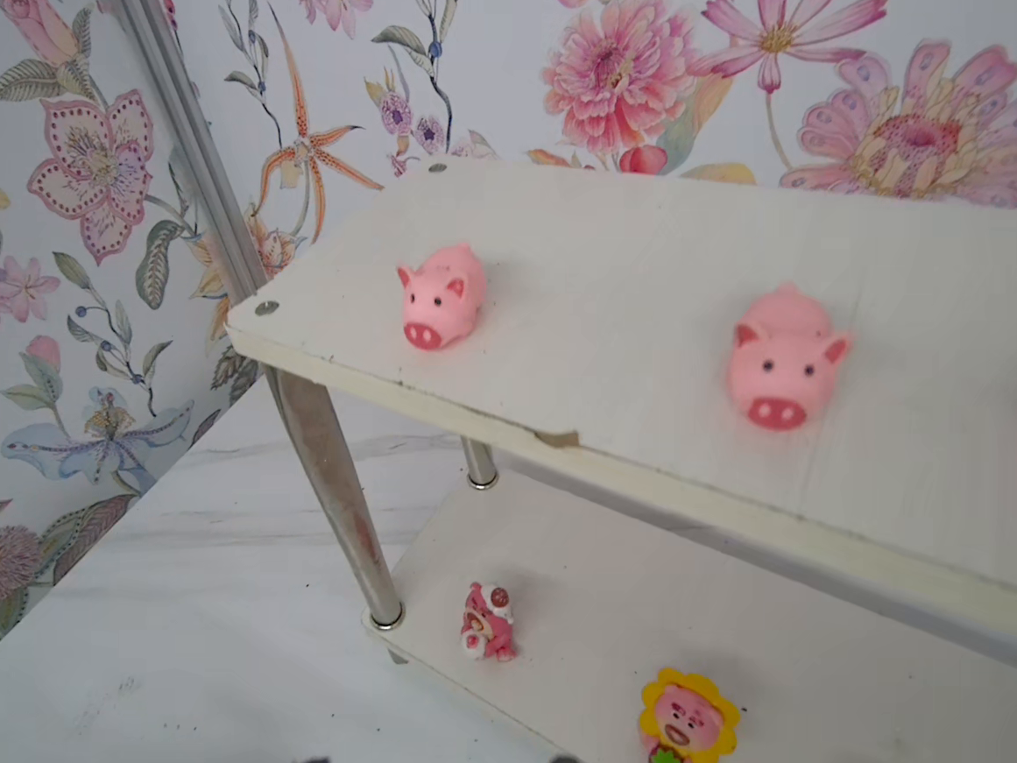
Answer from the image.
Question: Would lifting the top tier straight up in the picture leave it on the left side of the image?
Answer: no

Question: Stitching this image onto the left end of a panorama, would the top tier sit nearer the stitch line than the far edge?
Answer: yes

